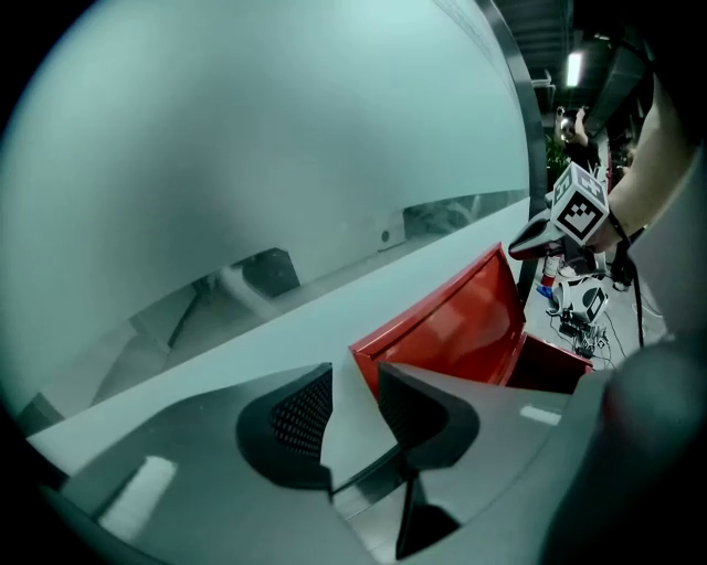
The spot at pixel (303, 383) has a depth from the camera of 70 mm.
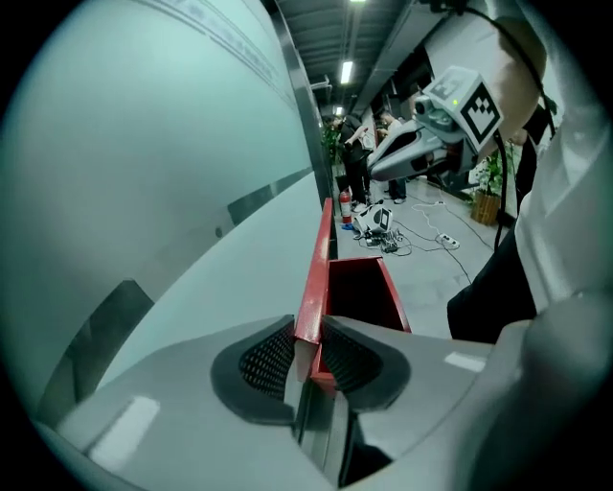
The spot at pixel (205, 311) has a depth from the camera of 148 mm.
